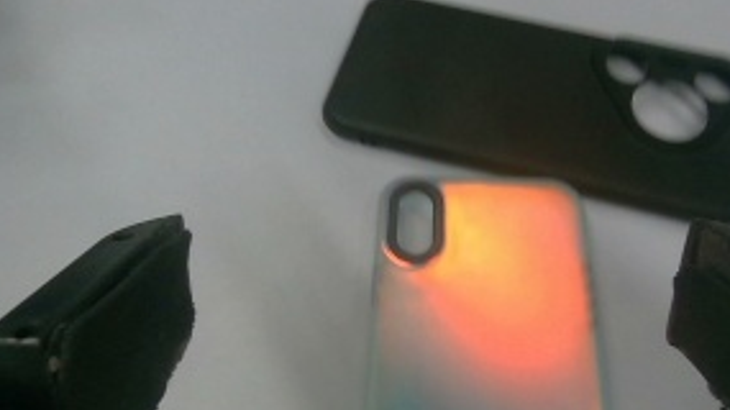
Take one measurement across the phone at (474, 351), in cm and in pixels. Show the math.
Real size ≈ 7.1 cm
Opposite edges: (375, 351), (595, 351)
Size in pixels = 595 - 375 = 220 px
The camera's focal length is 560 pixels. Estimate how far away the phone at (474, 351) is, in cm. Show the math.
Depth = focal length * real size / size in pixels = 560 * 7.1 / 220 = 18.1 cm
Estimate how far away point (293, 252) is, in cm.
20.4
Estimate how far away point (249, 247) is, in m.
0.205
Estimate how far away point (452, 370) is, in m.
0.177
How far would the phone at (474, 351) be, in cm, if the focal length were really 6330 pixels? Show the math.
Depth = focal length * real size / size in pixels = 6330 * 7.1 / 220 = 204.3 cm
